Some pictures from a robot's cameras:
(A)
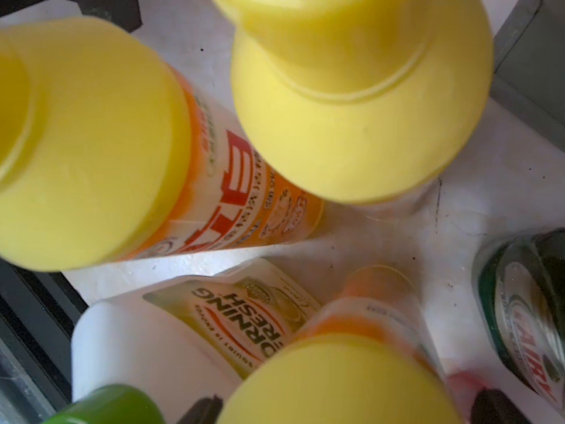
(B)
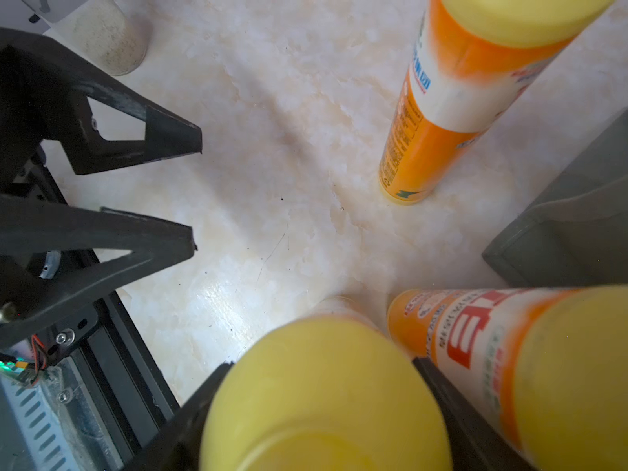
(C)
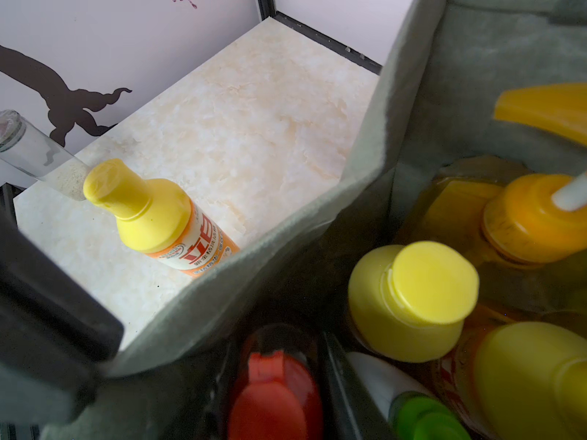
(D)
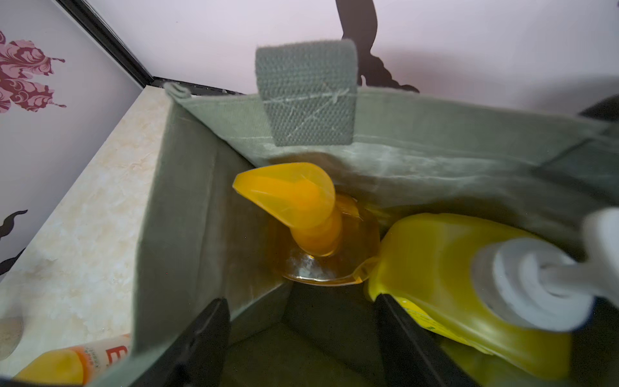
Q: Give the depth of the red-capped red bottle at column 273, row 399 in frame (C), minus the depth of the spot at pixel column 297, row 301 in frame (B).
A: -7.4 inches
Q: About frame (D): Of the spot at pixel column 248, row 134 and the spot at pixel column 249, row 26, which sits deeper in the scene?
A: the spot at pixel column 249, row 26
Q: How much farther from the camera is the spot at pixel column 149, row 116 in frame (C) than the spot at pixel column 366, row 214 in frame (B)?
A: 10.0 inches
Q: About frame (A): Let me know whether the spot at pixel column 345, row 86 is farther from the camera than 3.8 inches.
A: no
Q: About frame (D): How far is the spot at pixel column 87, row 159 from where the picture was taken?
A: about 22.0 inches
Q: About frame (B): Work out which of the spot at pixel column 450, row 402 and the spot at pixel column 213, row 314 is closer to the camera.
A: the spot at pixel column 450, row 402
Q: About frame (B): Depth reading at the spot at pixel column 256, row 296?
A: about 10.4 inches
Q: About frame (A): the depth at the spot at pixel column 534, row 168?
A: about 9.3 inches
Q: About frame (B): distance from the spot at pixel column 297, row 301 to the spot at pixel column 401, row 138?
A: about 6.6 inches
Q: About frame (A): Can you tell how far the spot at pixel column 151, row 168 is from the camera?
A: about 3.5 inches
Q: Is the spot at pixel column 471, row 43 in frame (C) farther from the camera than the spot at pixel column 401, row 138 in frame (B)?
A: no
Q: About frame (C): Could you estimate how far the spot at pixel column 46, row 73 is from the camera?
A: about 17.3 inches
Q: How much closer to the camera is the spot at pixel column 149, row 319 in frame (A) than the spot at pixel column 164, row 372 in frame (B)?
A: 4.6 inches
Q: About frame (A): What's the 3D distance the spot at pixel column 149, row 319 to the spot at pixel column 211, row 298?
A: about 1.3 inches
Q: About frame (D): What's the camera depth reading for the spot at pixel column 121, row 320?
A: about 14.3 inches
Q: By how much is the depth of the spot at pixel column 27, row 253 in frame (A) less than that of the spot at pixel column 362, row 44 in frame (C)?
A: 16.2 inches
